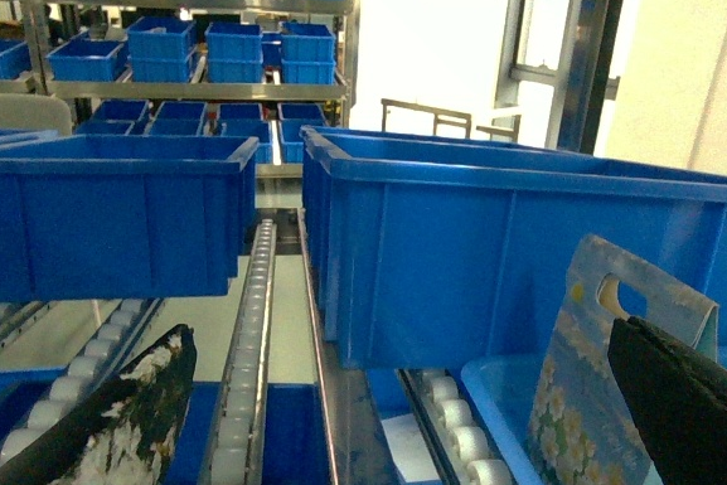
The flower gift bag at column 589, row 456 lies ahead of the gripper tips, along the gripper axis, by 97 millimeters.
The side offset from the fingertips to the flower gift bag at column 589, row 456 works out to 112 millimeters right.
